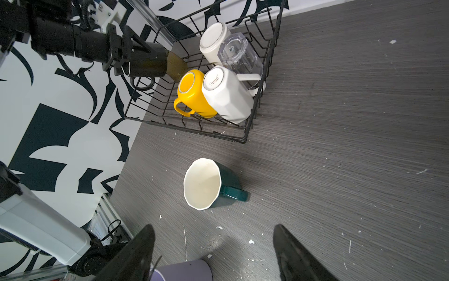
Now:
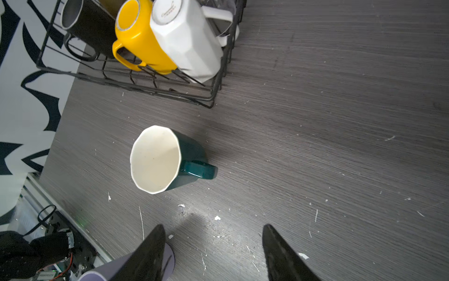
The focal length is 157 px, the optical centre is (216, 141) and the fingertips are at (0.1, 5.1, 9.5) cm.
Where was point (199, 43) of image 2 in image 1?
[235, 99]
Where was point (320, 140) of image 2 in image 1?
[346, 172]
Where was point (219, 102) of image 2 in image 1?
[251, 139]
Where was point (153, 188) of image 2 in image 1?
[199, 206]
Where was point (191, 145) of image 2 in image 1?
[229, 173]
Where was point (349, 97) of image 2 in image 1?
[372, 133]
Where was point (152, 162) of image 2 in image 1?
[198, 186]
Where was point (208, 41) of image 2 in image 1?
[242, 96]
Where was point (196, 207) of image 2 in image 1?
[232, 230]
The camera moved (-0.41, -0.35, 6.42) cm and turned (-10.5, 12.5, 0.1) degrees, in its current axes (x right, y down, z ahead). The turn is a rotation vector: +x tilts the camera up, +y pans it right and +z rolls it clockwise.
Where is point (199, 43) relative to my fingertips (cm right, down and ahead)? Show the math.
In image 1: (235, 99)
Lens distortion: small, but non-square pixels can throw off triangulation
Depth by eye ≈ 21.7 cm
Right of the camera ≈ -2.3 cm
Down from the camera ≈ -12.6 cm
Offset = (right, down, depth) - fingertips = (-2.3, -12.6, 21.7) - (0.1, 5.1, 9.5) = (-2.4, -17.7, 12.2) cm
Between the fingers? no
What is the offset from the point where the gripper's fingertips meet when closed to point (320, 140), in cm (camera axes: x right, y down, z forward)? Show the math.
In image 1: (346, 172)
Lens distortion: small
With the camera's turn undone = (346, 172) rotated by (10.5, -12.5, -0.1) degrees = (295, 140)
Disparity in x = 295 - 320 = -25 px
Pixels from centre = 295 - 216 = 79 px
Depth = (focal length · move right - pixels from centre · move ahead) / disparity = (157 · (-0.41) - 79 · 6.42) / (-25) = (-64.37 - 507.18) / (-25) = -571.55 / (-25) = 22.9 cm
Right of the camera = (x - centre x) · depth / focal length = (320 - 216) · 22.9 / 157 = 15.2 cm
Down from the camera = (y - centre y) · depth / focal length = (140 - 141) · 22.9 / 157 = -0.1 cm
Offset = (right, down, depth) - fingertips = (15.2, -0.1, 22.9) - (0.1, 5.1, 9.5) = (15.1, -5.2, 13.4) cm
Between the fingers? no
